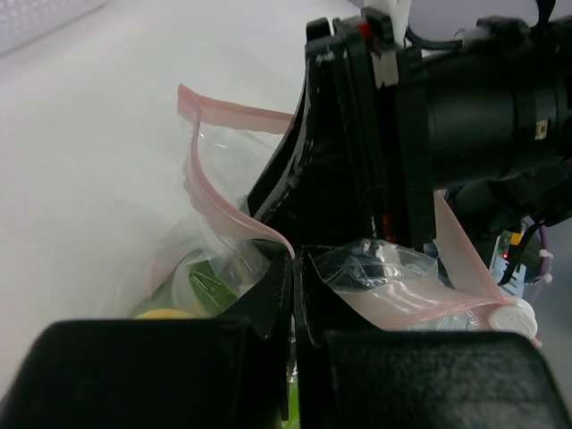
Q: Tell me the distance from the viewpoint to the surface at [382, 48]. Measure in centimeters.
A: It's about 10.5cm away.
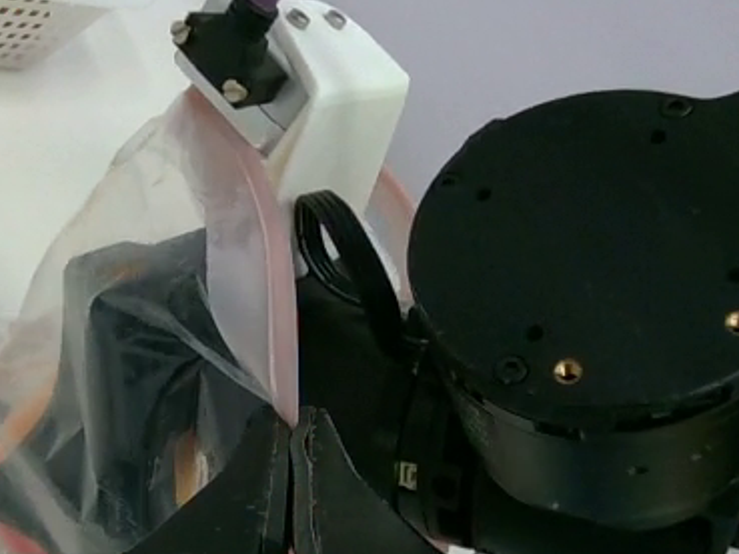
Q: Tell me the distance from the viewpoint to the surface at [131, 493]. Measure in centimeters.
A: It's about 18.0cm away.
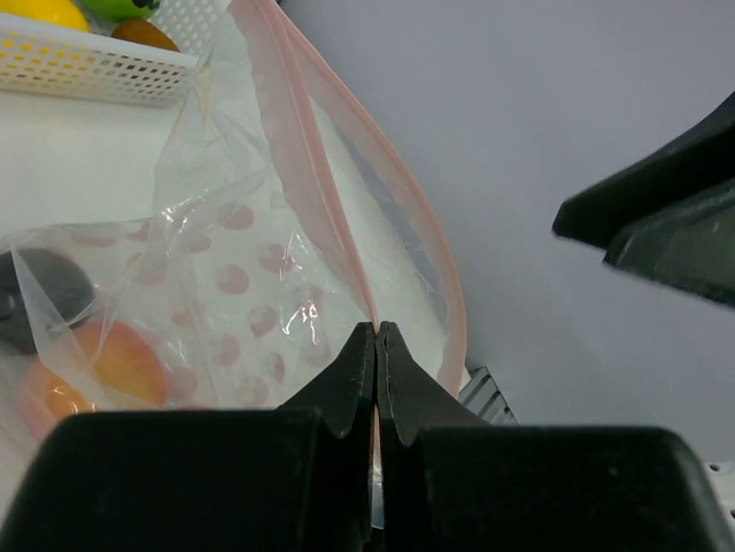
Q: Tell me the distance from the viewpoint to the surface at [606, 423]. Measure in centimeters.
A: It's about 63.1cm away.
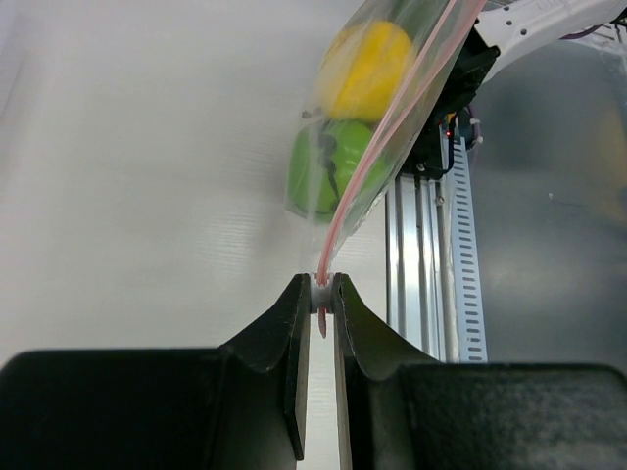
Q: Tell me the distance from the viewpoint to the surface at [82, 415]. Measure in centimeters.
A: It's about 3.1cm away.
